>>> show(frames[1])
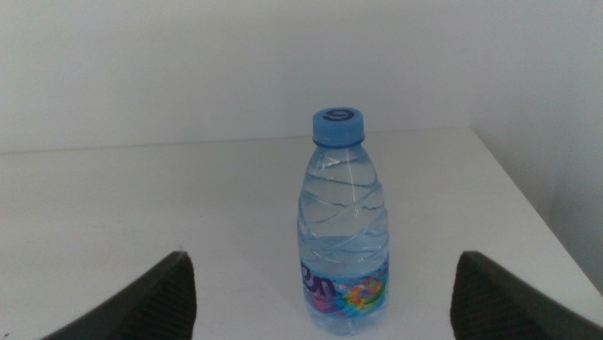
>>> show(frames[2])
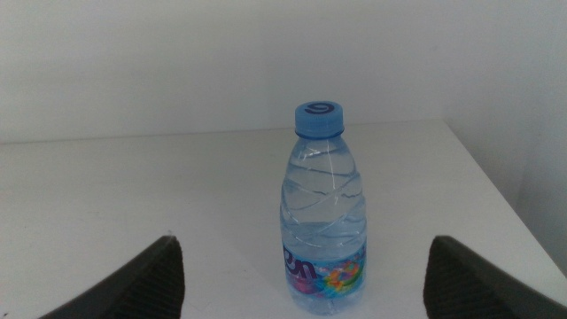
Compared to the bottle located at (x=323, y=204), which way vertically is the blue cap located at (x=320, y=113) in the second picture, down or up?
Up

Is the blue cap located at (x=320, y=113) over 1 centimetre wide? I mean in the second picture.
Yes

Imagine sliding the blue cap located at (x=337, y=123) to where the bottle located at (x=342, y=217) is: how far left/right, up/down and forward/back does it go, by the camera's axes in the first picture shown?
0.5 centimetres to the right; 5.7 centimetres down; 2.0 centimetres forward

